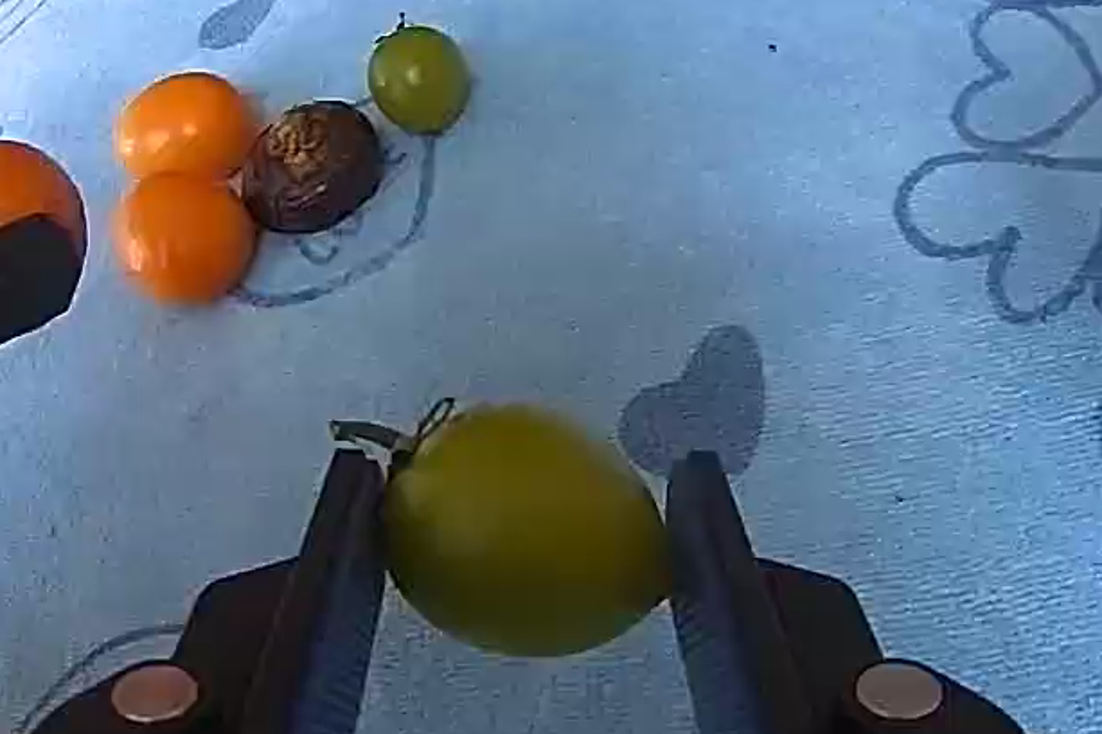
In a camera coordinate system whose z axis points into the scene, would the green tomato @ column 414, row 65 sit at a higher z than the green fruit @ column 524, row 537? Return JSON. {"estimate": "yes"}
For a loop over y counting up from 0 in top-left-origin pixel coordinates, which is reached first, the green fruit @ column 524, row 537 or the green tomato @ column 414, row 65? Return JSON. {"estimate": "the green tomato"}
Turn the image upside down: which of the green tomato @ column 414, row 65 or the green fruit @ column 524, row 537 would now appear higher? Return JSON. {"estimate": "the green fruit"}
